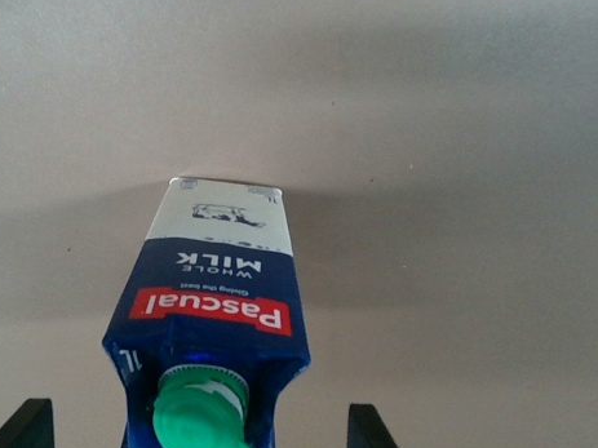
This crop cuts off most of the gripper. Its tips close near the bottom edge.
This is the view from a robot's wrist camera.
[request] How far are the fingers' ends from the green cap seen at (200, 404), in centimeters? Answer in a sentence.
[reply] The straight-line distance between the gripper tips and the green cap seen at (200, 404) is 1.4 centimeters.
